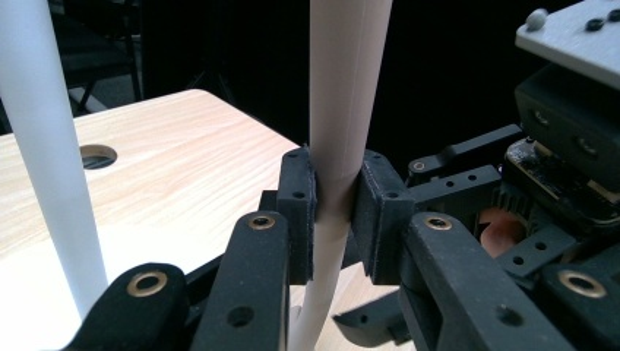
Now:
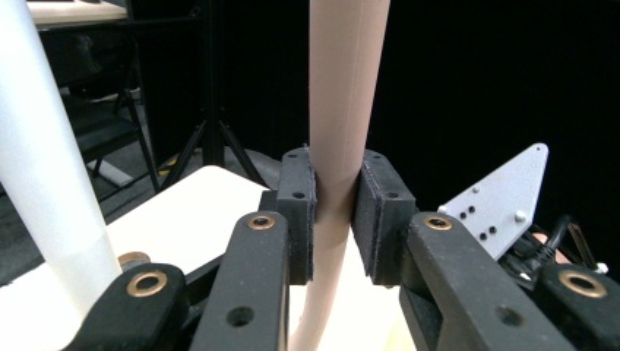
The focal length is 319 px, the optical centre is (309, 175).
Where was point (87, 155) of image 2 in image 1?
[72, 76]
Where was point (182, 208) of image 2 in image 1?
[160, 119]
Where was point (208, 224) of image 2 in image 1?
[185, 138]
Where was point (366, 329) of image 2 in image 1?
hidden
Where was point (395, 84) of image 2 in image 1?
[404, 60]
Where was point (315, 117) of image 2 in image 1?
on the gripper
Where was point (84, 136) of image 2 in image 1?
[71, 56]
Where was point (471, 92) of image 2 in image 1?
[478, 80]
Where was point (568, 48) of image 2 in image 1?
hidden
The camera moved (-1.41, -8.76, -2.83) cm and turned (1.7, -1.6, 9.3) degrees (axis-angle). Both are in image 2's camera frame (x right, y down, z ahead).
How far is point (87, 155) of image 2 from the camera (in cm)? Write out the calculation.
Match in image 1: (72, 76)
Lens distortion: small
Without the rotation = (72, 76) rotated by (-1.7, 1.6, -9.3) degrees = (75, 126)
Shift in y = 126 - 155 = -29 px
Pixels from centre = 126 - 175 = -49 px
Depth = (focal length * move down - pixels from centre * move ahead) / shift = (319 * (-8.76) - (-49) * (-2.83)) / (-29) = (-2794.44 - 138.67) / (-29) = -2933.11 / (-29) = 101.1 cm
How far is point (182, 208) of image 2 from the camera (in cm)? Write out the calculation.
Match in image 1: (160, 119)
Lens distortion: small
Without the rotation = (160, 119) rotated by (-1.7, 1.6, -9.3) degrees = (165, 153)
Shift in y = 153 - 208 = -55 px
Pixels from centre = 153 - 175 = -22 px
Depth = (focal length * move down - pixels from centre * move ahead) / shift = (319 * (-8.76) - (-22) * (-2.83)) / (-55) = (-2794.44 - 62.26) / (-55) = -2856.7 / (-55) = 51.9 cm
